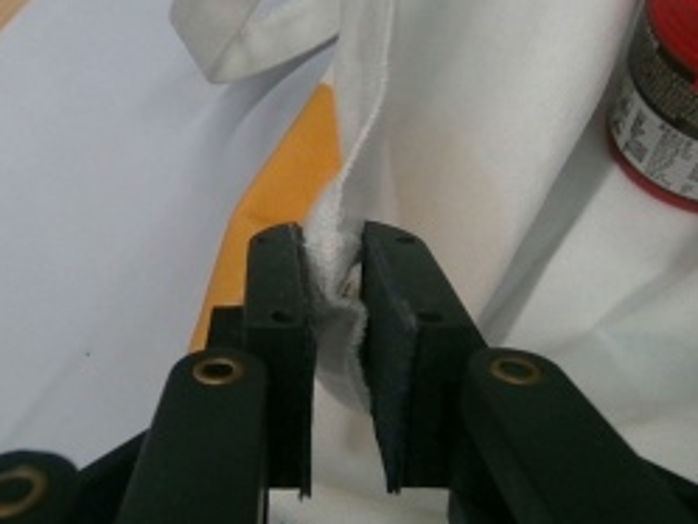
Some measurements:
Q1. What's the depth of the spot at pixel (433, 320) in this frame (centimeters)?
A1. 8.3 centimeters.

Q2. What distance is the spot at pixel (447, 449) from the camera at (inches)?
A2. 3.3 inches.

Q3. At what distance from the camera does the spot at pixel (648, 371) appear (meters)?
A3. 0.175 meters.

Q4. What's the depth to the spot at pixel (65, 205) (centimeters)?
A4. 24.5 centimeters.

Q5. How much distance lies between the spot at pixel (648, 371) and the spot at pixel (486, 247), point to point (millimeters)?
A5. 55 millimeters.

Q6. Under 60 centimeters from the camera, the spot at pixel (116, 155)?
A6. Yes.

